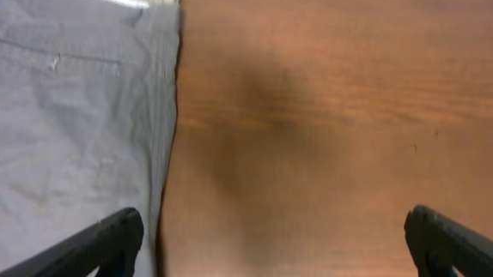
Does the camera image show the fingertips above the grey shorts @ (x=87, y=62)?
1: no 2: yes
1
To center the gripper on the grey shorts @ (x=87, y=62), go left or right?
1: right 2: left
2
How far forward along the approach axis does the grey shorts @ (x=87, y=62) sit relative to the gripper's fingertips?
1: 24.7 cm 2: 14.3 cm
1
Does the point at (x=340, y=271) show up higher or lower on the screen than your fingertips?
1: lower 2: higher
1
